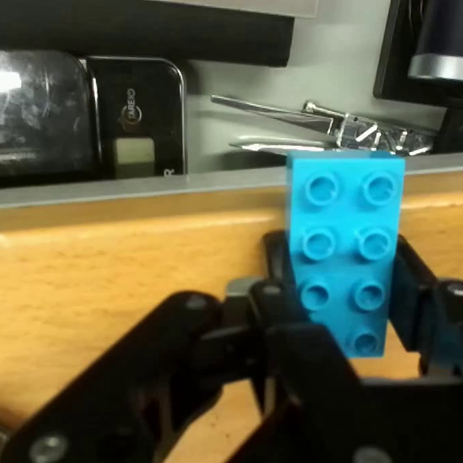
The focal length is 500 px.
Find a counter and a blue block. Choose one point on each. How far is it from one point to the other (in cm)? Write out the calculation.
Counter: pixel (96, 288), depth ≈ 17.0 cm
Blue block: pixel (345, 252), depth ≈ 15.4 cm
Difference in the image plane ≈ 8.3 cm
Depth difference = 17.0 − 15.4 = 1.6 cm
Total distance = √(difference in the image plane² + depth difference²) = √(8.3² + 1.6²) = 8.5 cm
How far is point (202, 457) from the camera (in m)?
0.207
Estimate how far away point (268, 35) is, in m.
0.265
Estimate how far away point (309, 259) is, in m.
0.155
